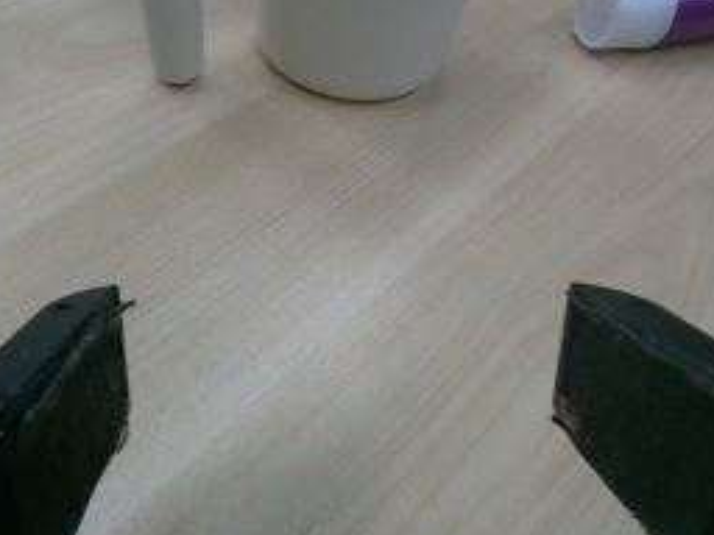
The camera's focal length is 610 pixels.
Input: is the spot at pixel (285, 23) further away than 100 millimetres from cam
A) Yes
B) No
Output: A
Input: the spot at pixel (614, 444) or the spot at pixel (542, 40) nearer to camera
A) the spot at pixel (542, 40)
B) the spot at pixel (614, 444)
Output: B
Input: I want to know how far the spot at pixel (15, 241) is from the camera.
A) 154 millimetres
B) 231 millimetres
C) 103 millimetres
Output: A
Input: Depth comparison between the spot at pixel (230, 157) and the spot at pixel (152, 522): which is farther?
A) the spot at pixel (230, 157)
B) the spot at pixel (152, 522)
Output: A
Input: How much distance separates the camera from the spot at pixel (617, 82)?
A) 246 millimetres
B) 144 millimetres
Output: A
